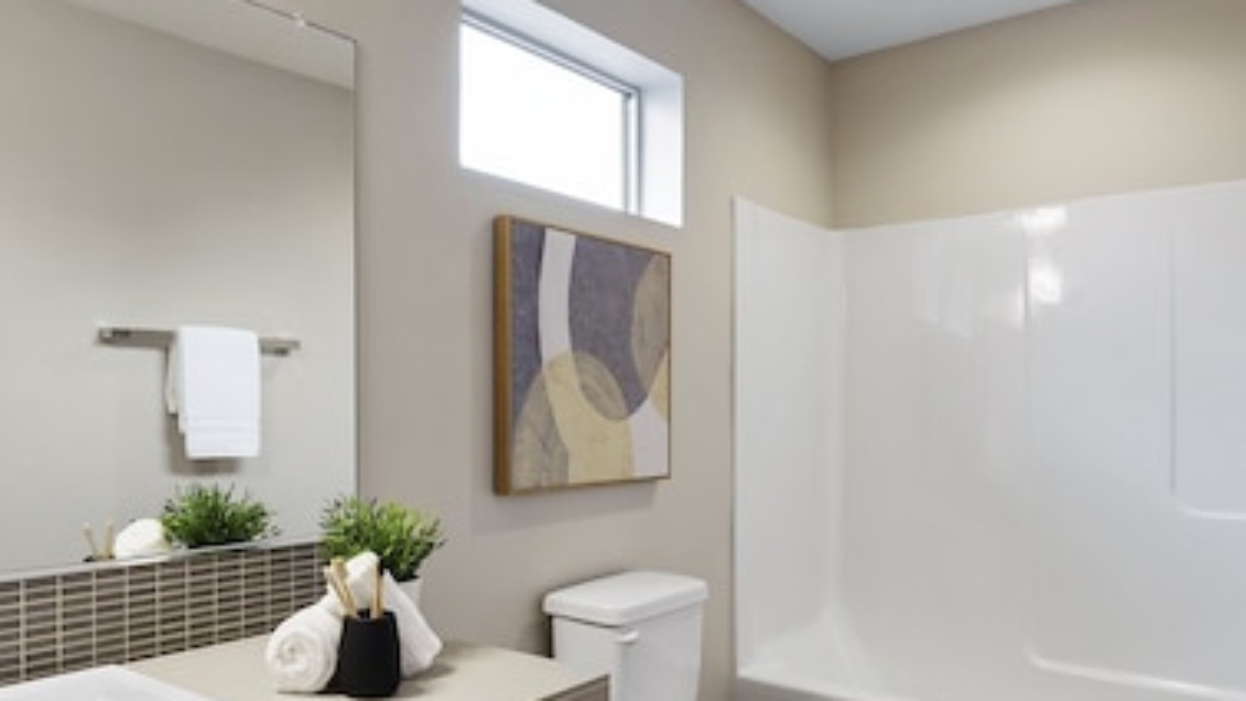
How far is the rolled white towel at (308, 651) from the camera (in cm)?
139.5
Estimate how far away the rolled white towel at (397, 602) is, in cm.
149.3
